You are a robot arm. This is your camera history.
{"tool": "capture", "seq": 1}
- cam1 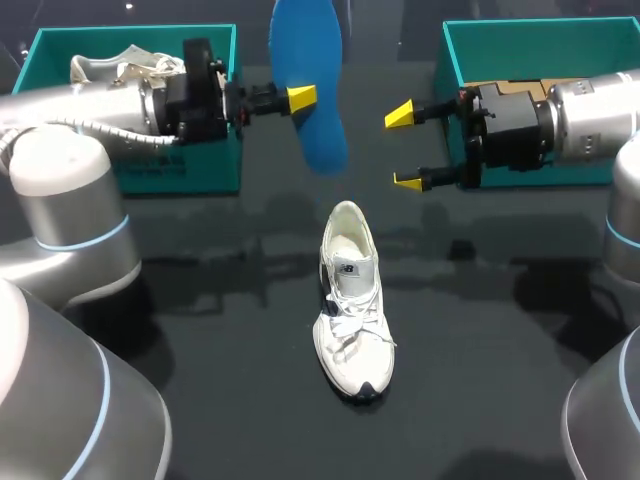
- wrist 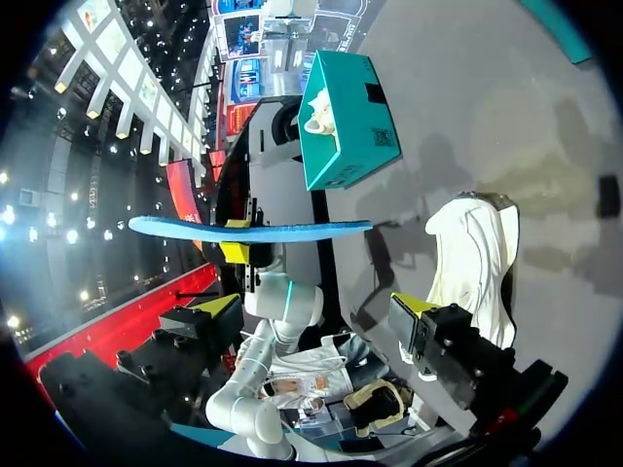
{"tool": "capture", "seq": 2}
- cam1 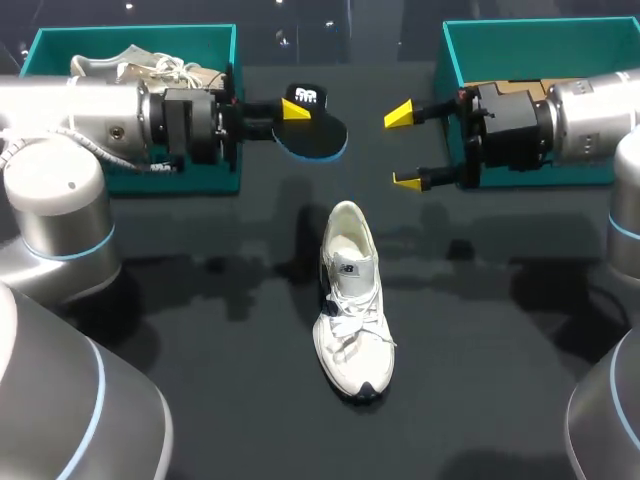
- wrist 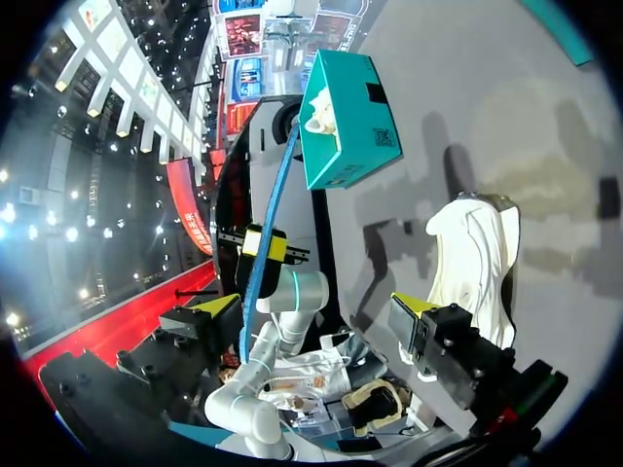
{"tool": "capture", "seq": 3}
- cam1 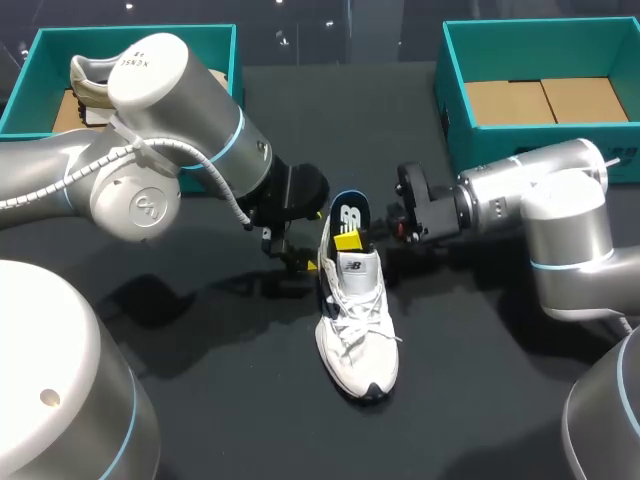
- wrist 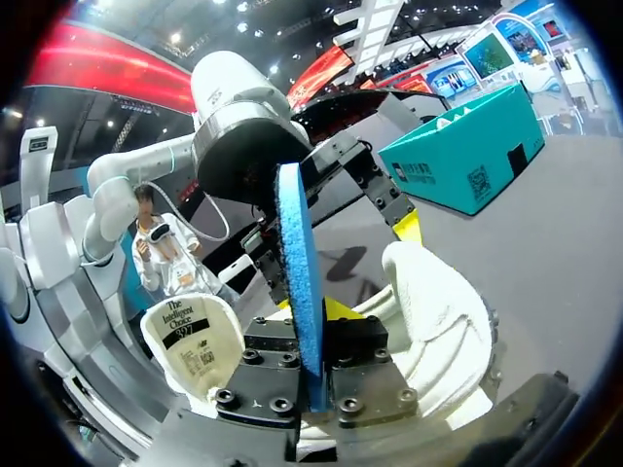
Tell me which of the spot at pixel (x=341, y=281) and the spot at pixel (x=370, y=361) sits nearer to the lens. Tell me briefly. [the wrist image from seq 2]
It looks like the spot at pixel (x=341, y=281) is nearer.
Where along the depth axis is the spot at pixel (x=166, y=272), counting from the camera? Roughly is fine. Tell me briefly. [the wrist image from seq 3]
I'd say 1054 mm.
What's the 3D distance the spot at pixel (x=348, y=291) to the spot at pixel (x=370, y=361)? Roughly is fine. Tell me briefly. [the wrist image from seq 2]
The distance is about 773 mm.
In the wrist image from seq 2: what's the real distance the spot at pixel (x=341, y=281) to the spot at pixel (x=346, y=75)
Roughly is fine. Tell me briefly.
I'd say 840 mm.
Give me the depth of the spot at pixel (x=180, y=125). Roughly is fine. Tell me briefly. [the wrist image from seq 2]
I'd estimate 5202 mm.
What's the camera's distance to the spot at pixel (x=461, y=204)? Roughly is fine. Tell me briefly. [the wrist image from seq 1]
Maybe 177 mm.
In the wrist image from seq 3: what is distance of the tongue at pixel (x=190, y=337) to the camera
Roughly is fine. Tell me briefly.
Its depth is about 93 mm.
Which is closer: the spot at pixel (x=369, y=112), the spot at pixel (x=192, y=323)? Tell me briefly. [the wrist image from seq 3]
The spot at pixel (x=192, y=323) is nearer.
